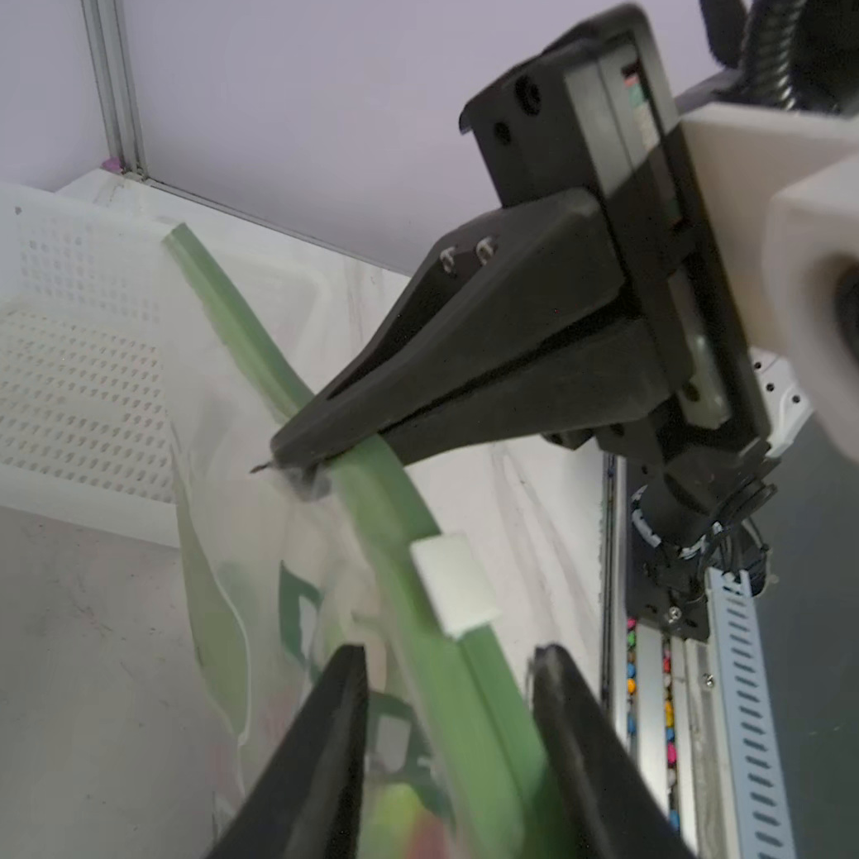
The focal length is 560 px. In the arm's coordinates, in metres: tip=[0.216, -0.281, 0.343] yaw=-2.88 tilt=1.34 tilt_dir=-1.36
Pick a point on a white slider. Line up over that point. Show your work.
White slider: at (451, 582)
Spot straight below the gripper: (458, 676)
Gap right in the image ≈ -0.006 m
Gap up in the image ≈ 0.005 m
Image right, in the arm's axes = (cos(yaw), sin(yaw)) = (cos(-2.88), sin(-2.88)) = (-0.966, -0.259)
Image up, in the arm's axes = (-sin(yaw), cos(yaw)) = (0.259, -0.966)
Move = gap right × image right + gap up × image up = -0.006 × (-0.966, -0.259) + 0.005 × (0.259, -0.966) = (0.007, -0.003) m
Goal = tip + move = (0.216, -0.281) + (0.007, -0.003) = (0.223, -0.284) m
Distance to move = √(0.007² + (-0.003)²) = 0.008 m
Lined up to begin with (within 0.02 m)? 0.008 < 0.02, so yes
